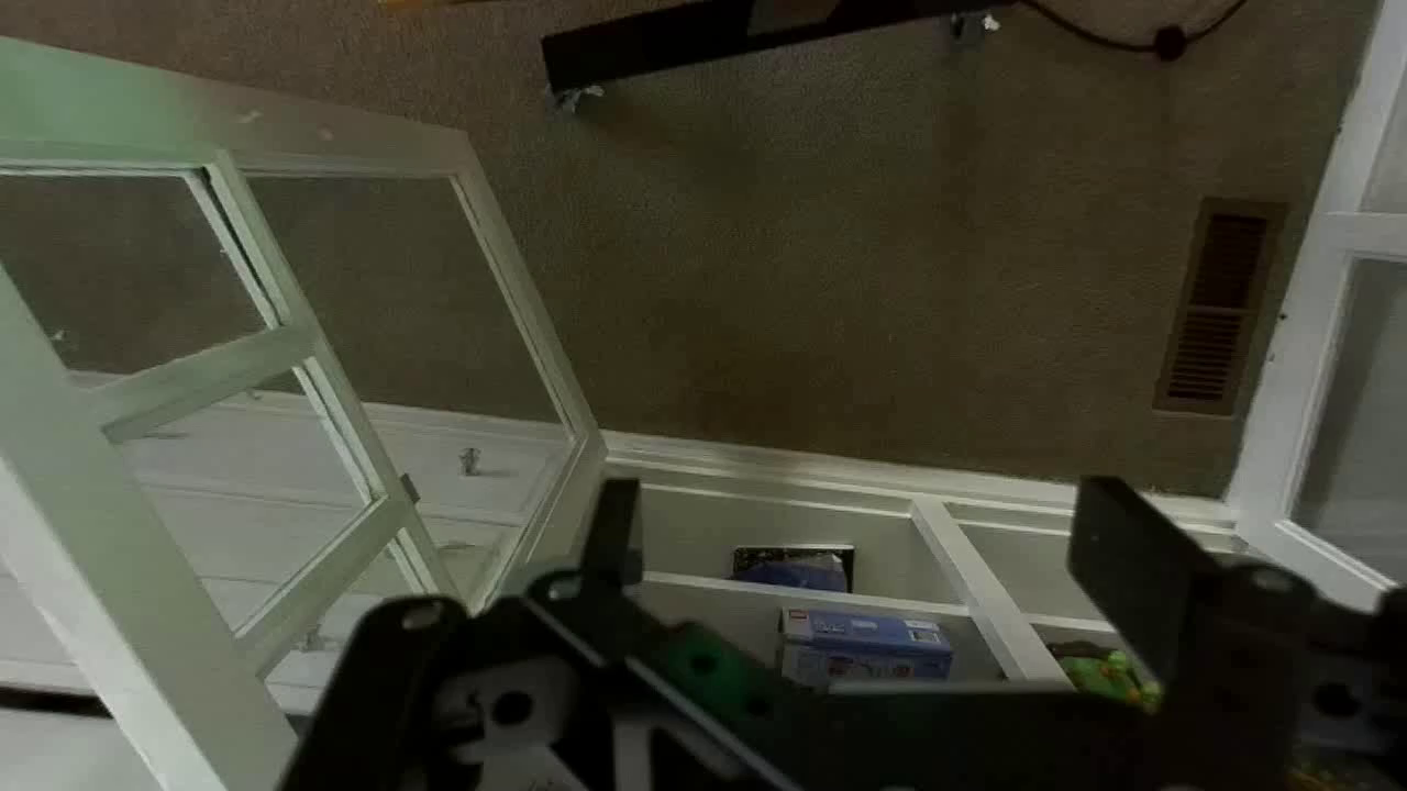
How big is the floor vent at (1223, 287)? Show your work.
True size: about 33.2 cm
Edges: (1192, 411), (1245, 201)
Size in the image = sqrt((1245 - 1192)^2 + (411 - 201)^2) = 217 px
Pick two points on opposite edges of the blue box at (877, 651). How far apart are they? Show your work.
True size: about 19.4 cm
Edges: (782, 645), (951, 657)
Size in the image = sqrt((951 - 782)^2 + (657 - 645)^2) = 169 px
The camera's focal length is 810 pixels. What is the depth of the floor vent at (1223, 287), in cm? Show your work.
Depth = focal length * true size / size in the image = 810 * 33.2 / 217 = 123.9 cm
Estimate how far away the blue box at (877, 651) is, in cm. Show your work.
Depth = focal length * true size / size in the image = 810 * 19.4 / 169 = 93.0 cm
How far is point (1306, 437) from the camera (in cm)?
121.0
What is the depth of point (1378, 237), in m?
1.097
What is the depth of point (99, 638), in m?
0.327
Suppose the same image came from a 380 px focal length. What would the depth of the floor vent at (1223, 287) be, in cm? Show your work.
Depth = focal length * true size / size in the image = 380 * 33.2 / 217 = 58.1 cm
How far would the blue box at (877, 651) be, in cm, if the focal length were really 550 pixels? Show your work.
Depth = focal length * true size / size in the image = 550 * 19.4 / 169 = 63.1 cm
